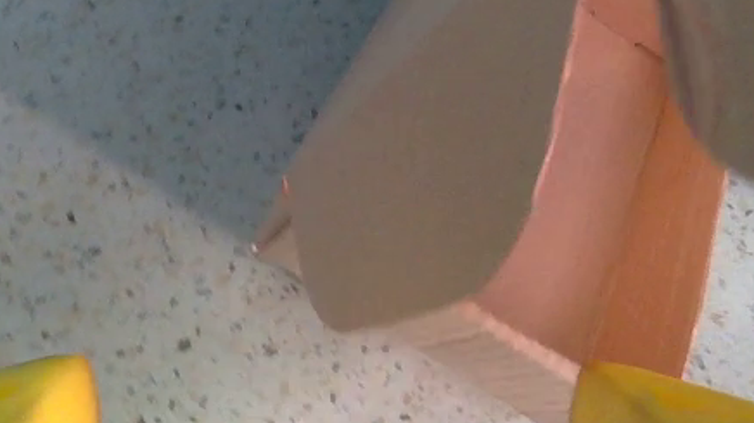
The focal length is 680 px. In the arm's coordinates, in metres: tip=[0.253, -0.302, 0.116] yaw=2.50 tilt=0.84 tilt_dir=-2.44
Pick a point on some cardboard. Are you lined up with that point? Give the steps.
Cardboard: pixel (502, 194)
Spot straight below the gripper: (246, 391)
Offset right in the picture ≈ 0.011 m
Offset up in the picture ≈ 0.022 m
Picture right, in the arm's axes = (cos(yaw), sin(yaw)) = (cos(2.50), sin(2.50)) = (-0.801, 0.598)
Picture up, in the arm's axes = (-sin(yaw), cos(yaw)) = (-0.598, -0.801)
Move = offset right · picture right + offset up · picture up = 0.011 · (-0.801, 0.598) + 0.022 · (-0.598, -0.801) = (-0.022, -0.011) m
Goal = tip + move = (0.253, -0.302) + (-0.022, -0.011) = (0.231, -0.313) m
Distance to move = √((-0.022)² + (-0.011)²) = 0.025 m
Lined up (within 0.02 m)? 0.025 ≥ 0.02, so no
